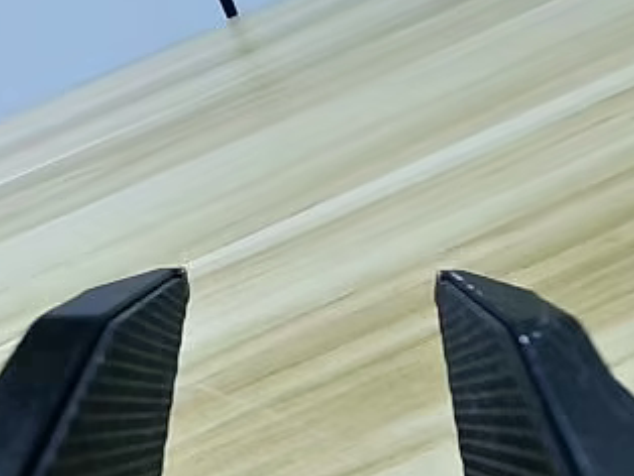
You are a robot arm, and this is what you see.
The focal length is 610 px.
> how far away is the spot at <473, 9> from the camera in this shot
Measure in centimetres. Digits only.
47.4
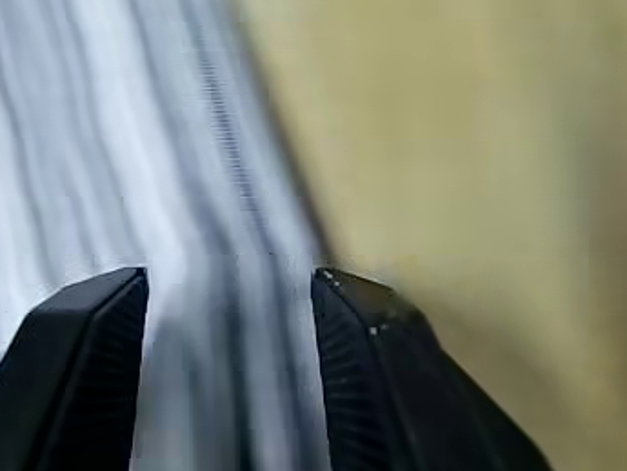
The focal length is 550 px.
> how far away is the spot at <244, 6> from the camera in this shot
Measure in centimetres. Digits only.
11.7
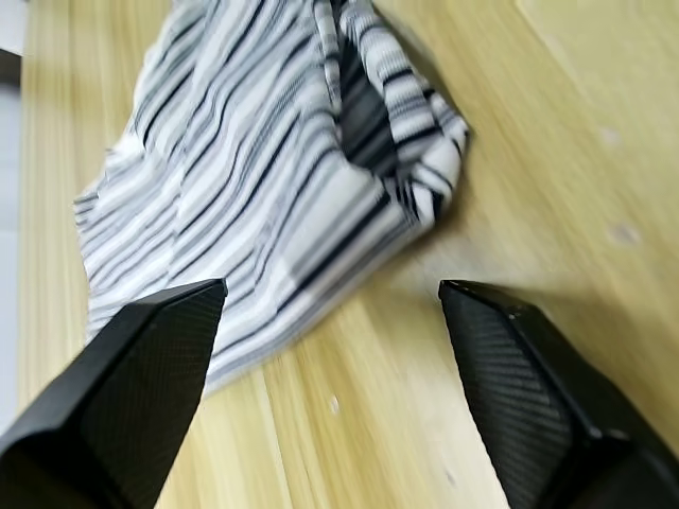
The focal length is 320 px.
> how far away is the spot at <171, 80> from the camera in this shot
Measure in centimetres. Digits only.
19.8
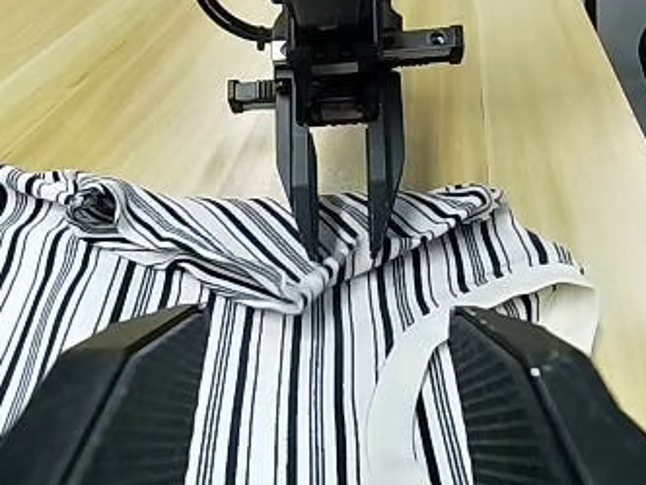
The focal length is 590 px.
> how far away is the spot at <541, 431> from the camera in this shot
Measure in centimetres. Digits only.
6.2
